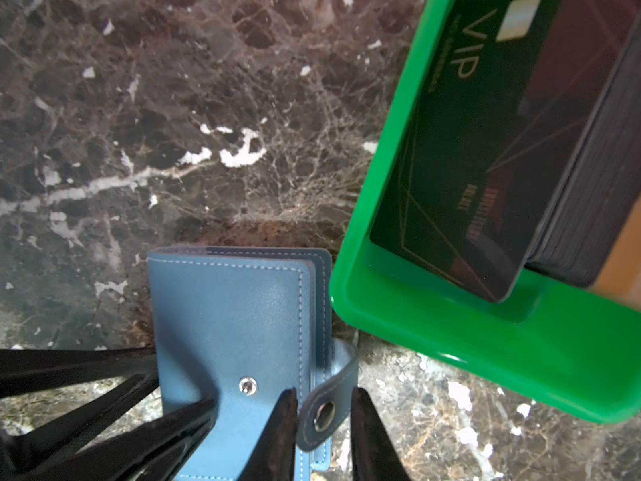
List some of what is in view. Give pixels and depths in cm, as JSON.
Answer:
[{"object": "counter", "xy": [107, 145], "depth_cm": 12.9}, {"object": "card holder", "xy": [231, 317], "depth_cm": 10.8}, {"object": "stud", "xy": [247, 385], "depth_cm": 11.1}, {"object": "green tray", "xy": [481, 357], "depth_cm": 8.0}, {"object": "black card", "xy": [459, 167], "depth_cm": 8.9}, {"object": "credit cards", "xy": [589, 159], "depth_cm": 6.8}]

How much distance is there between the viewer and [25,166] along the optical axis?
136mm

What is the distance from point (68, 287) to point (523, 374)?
0.669 ft

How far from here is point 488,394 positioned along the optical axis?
4.76 inches

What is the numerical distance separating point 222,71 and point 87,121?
0.230 feet

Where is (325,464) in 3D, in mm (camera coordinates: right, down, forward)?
(3, 100, 125)

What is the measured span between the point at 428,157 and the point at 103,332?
0.18 meters

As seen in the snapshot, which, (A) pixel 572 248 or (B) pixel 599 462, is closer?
(A) pixel 572 248

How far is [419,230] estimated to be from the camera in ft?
0.32

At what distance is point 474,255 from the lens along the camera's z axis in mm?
80

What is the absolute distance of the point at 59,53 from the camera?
0.415 feet

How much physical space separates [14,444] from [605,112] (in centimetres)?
21.9

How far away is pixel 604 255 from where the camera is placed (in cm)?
7.0

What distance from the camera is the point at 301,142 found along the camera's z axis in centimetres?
11.8

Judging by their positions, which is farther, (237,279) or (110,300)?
(110,300)

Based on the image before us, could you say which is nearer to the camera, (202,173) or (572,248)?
(572,248)

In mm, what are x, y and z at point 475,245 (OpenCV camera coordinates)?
(47, 2, 81)

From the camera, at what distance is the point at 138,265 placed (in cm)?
13.5
